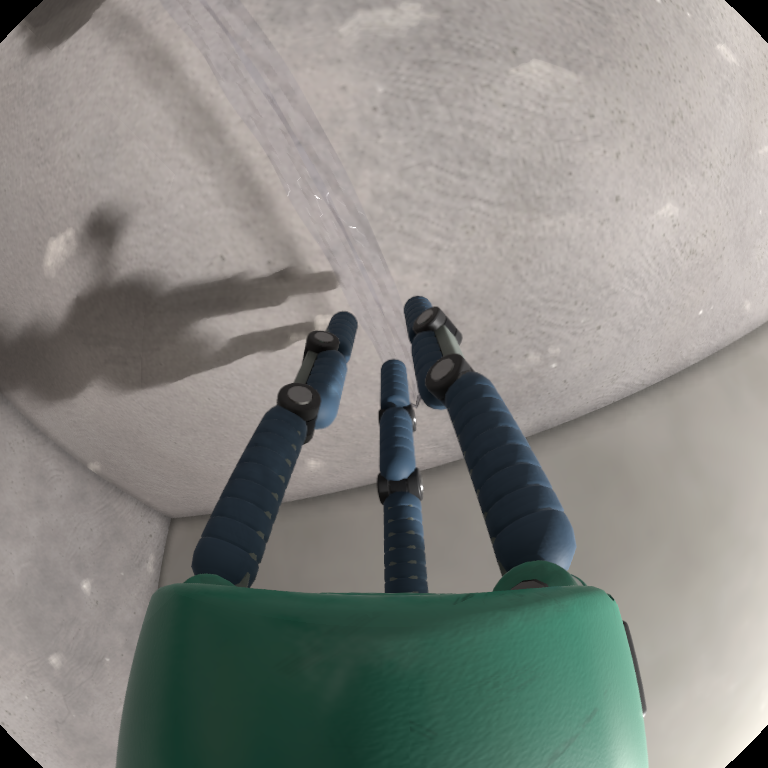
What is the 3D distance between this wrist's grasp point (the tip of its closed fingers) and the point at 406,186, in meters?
0.11

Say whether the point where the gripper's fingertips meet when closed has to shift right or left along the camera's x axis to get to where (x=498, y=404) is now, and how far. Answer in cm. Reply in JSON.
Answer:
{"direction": "right", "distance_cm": 2.8}

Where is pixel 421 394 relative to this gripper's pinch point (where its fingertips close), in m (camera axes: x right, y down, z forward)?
(0.012, 0.024, -0.064)

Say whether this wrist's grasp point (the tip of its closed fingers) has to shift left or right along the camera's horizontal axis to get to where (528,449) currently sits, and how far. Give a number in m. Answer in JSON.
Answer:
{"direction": "right", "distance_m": 0.031}

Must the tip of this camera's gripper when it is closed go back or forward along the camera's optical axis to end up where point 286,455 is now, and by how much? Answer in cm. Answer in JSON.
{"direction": "back", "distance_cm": 8.3}

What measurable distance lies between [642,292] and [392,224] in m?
0.27

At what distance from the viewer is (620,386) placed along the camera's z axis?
34.7 cm

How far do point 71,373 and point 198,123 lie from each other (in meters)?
0.35

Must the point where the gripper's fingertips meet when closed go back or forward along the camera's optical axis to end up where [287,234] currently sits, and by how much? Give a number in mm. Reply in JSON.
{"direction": "forward", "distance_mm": 29}

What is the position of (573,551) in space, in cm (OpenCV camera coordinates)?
(3.4, 3.0, 4.2)

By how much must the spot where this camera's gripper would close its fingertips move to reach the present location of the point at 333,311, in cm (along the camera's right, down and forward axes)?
(-4.2, -3.8, 7.9)

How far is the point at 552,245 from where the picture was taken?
20.9cm

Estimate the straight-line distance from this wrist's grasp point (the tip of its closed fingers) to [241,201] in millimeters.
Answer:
144

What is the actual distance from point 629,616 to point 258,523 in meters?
0.40

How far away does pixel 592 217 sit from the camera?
0.617 feet

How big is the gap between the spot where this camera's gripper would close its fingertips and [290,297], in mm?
111

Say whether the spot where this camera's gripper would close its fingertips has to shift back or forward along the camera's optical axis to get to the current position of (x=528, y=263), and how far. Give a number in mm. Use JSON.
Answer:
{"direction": "forward", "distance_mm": 56}

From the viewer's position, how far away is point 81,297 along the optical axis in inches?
7.55

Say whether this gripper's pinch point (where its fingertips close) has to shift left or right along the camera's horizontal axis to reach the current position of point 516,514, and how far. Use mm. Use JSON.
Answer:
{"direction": "right", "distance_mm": 23}

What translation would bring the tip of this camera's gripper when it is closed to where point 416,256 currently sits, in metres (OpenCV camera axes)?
(0.024, -0.074, 0.050)
